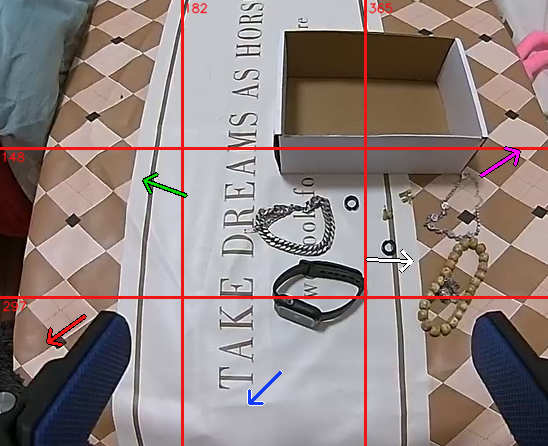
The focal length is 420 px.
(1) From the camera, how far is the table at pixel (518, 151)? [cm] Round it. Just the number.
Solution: 38
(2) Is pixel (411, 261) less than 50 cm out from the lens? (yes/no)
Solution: yes
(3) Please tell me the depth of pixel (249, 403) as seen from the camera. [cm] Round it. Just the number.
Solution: 32
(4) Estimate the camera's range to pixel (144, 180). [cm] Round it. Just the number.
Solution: 39
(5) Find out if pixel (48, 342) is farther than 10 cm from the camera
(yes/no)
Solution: yes
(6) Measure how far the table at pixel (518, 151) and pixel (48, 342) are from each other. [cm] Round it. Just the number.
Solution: 51
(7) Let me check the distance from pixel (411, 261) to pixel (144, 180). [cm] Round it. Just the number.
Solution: 26
